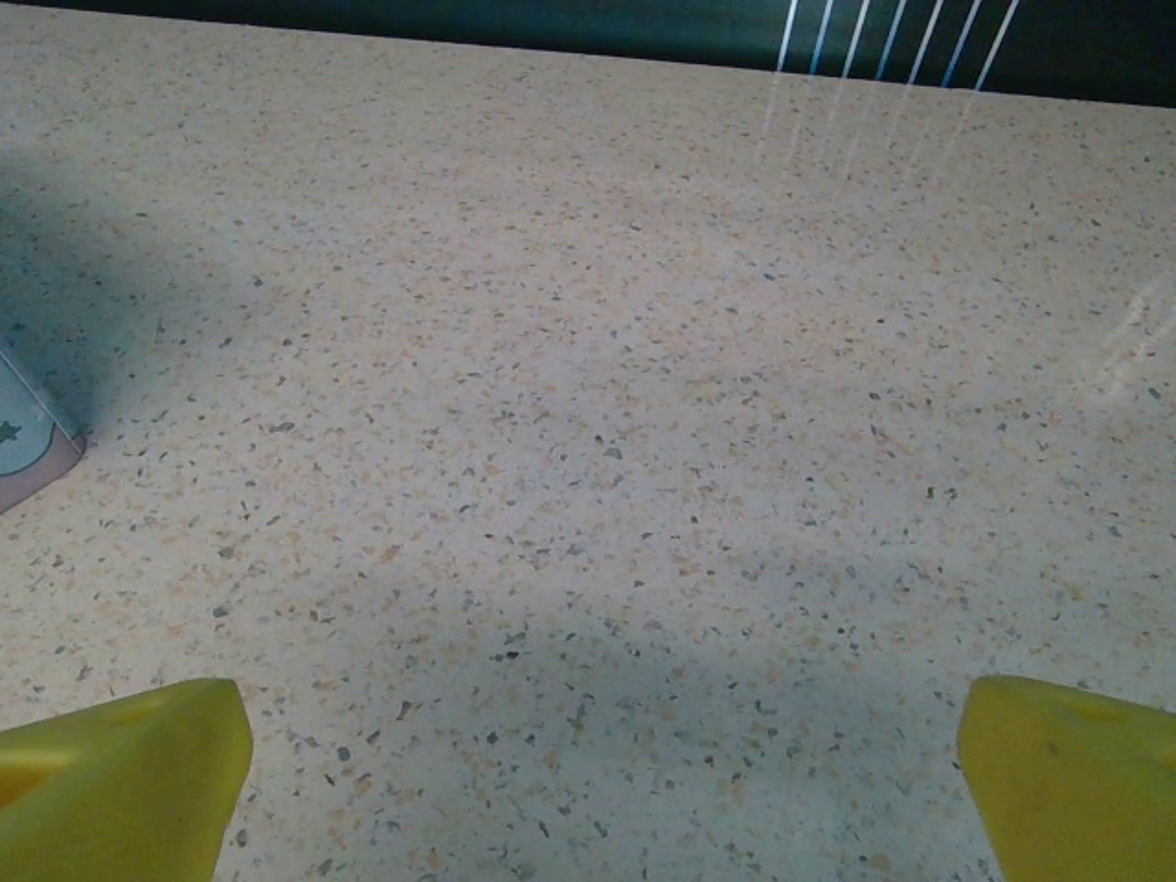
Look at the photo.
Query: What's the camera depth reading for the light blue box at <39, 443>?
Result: I'd say 0.195m.
